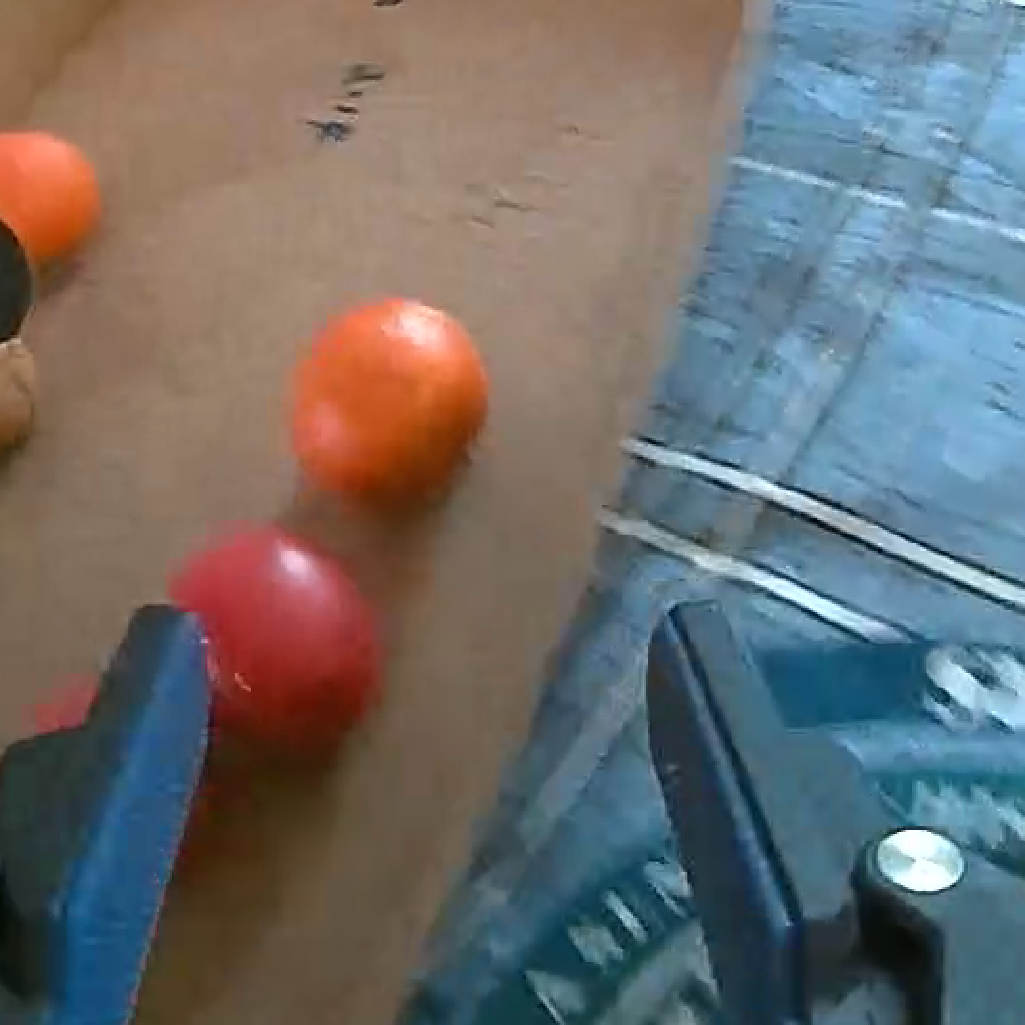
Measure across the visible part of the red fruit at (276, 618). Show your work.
Physical size ≈ 3.7 cm
Opposite edges: (244, 525), (322, 753)
Size in the image = √((322 − 244)² + (753 − 525)²) = 241 px
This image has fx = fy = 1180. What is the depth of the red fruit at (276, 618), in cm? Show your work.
Distance = focal length × physical size / size in the image = 1180 × 3.7 / 241 = 18.1 cm
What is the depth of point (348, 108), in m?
0.271
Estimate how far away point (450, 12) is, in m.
0.282
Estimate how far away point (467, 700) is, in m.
0.181
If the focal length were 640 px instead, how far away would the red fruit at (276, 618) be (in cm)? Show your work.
Distance = focal length × physical size / size in the image = 640 × 3.7 / 241 = 9.8 cm
